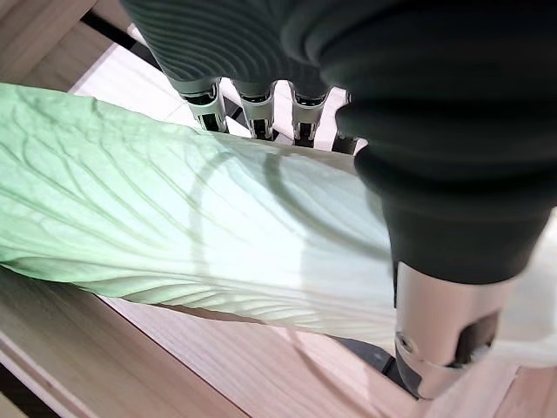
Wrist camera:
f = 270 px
Which one's nearer, the spot at pixel (85,294) or the spot at pixel (182,162)? Answer in JSON. -> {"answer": "spot at pixel (182,162)"}
Distance of the spot at pixel (10,69) from camera < 3.9 inches? Answer in JSON. -> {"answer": false}
Work out how far the spot at pixel (16,177) is from the camera's viewpoint. (in inches) Answer in JSON. -> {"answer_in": 4.3}
